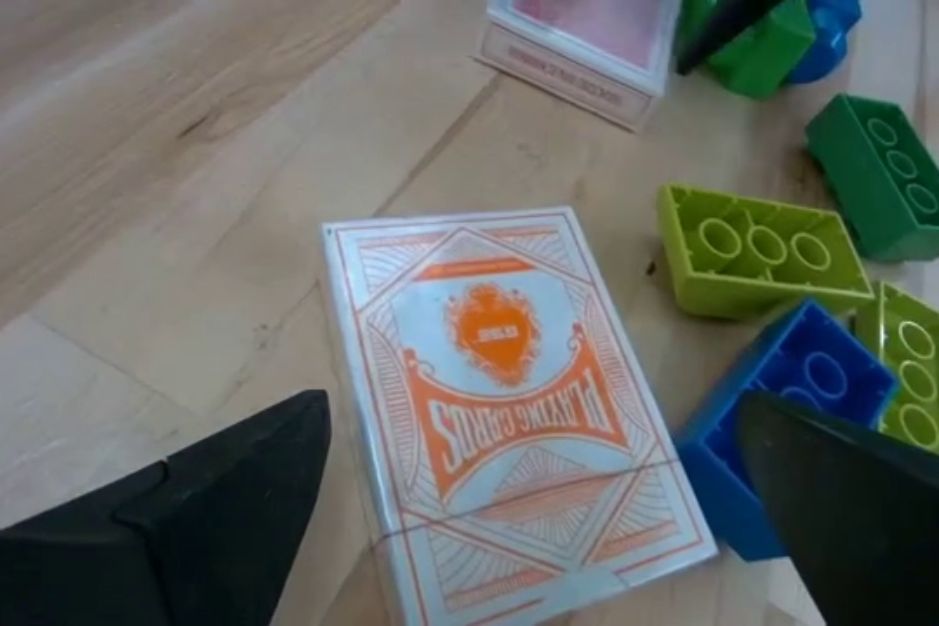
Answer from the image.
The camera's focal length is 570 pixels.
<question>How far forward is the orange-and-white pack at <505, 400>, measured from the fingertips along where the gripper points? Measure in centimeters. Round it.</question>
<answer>1 cm forward.</answer>
